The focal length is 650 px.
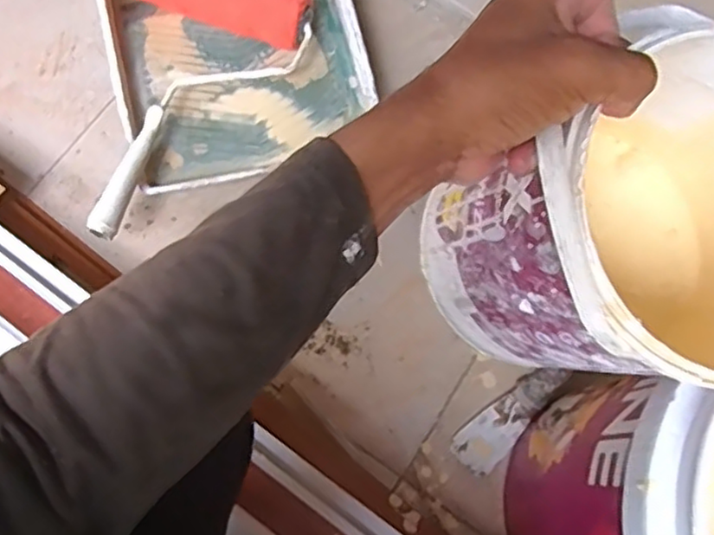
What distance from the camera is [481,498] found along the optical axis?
25.81 inches

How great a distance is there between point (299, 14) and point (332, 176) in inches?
18.59

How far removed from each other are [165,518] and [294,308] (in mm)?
182

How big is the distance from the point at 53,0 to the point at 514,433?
27.98 inches

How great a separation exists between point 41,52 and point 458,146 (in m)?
0.62

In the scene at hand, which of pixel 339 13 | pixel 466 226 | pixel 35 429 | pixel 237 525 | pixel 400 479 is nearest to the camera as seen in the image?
pixel 35 429

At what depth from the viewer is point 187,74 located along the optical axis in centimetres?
70.1

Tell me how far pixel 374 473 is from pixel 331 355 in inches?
4.87

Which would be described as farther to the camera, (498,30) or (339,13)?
(339,13)

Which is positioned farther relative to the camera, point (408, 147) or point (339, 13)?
point (339, 13)

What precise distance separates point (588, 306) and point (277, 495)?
354 mm

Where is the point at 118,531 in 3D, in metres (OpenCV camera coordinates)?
(-0.105, 0.116, 0.277)

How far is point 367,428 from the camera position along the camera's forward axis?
662mm

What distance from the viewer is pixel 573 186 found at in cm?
31.1

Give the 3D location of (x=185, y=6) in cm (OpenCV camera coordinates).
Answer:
(-19.4, -29.3, 72.2)

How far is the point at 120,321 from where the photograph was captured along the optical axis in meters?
0.26

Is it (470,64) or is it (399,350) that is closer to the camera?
(470,64)

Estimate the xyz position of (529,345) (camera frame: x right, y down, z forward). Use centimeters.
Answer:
(10.4, 4.8, 41.4)

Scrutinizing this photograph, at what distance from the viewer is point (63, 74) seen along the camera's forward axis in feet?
2.37

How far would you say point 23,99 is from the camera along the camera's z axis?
71.0 centimetres

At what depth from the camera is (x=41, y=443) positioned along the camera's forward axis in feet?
0.82

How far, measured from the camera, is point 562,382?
676mm

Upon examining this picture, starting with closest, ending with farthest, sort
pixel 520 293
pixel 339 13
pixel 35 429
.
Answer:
pixel 35 429 → pixel 520 293 → pixel 339 13
